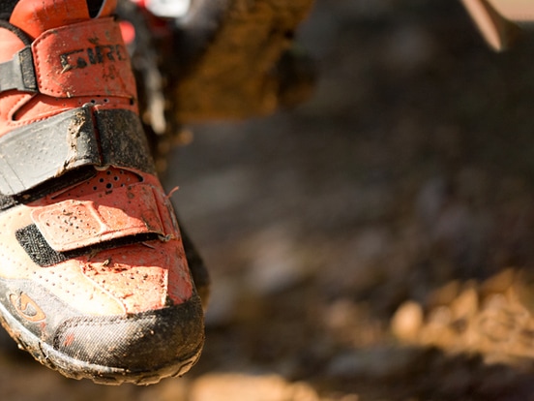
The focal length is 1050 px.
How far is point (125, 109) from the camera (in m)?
0.573
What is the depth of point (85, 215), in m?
0.544
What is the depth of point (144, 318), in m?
0.518
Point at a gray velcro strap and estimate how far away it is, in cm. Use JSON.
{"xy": [43, 151], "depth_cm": 55.0}
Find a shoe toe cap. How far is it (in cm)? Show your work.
Position in the image: (136, 339)
Endpoints: (55, 345), (202, 333)
Size in pixels = √((202 − 55)² + (345 − 333)²) = 147 px
True size ≈ 7.3 cm
Distance = focal length × true size / size in pixels = 1050 × 7.3 / 147 = 52.1 cm
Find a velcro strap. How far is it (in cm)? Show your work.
Position in the image: (100, 218)
Endpoints: (38, 229), (163, 206)
Size in pixels = √((163 − 38)² + (229 − 206)²) = 127 px
True size ≈ 6.6 cm
Distance = focal length × true size / size in pixels = 1050 × 6.6 / 127 = 54.6 cm
